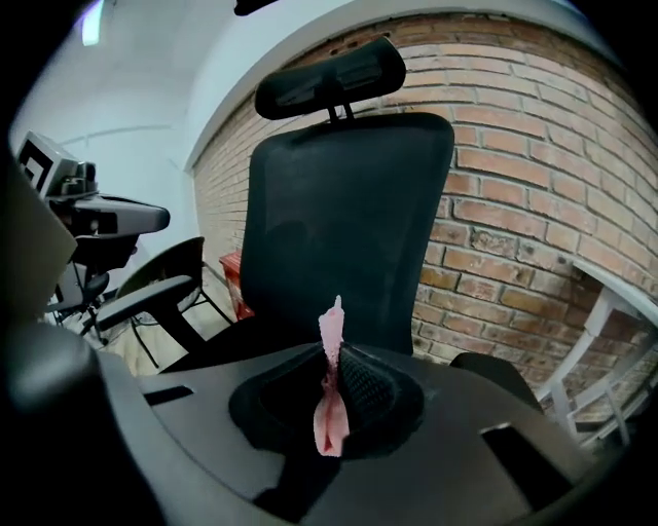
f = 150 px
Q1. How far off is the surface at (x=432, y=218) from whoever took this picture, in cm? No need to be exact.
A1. The camera is 26 cm from the surface at (x=432, y=218).

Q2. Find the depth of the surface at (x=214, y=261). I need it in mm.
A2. 1624 mm.

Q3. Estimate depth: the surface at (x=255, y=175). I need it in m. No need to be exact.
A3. It's 0.43 m away.

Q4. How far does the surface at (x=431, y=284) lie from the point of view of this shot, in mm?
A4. It's roughly 395 mm from the lens.

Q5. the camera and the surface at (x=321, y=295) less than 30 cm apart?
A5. no

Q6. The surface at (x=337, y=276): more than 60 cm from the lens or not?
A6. no

